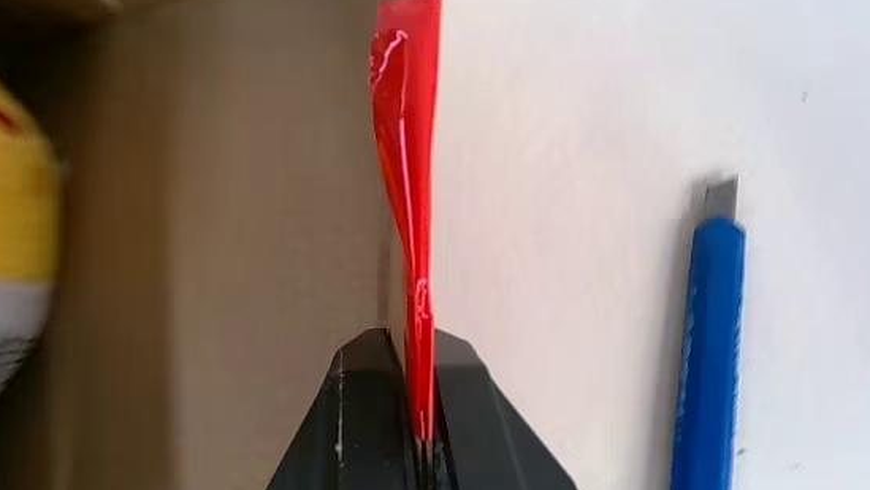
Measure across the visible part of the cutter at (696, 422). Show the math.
True size ≈ 1.5 cm
Edges: (675, 421), (735, 424)
Apparent size = √((735 − 675)² + (424 − 421)²) = 60 px
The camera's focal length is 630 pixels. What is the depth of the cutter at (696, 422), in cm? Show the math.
Distance = focal length × true size / apparent size = 630 × 1.5 / 60 = 15.8 cm
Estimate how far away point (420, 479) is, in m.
0.06
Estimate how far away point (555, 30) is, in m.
0.19
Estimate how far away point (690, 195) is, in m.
0.17
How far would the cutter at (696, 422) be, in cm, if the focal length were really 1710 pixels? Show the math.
Distance = focal length × true size / apparent size = 1710 × 1.5 / 60 = 42.8 cm
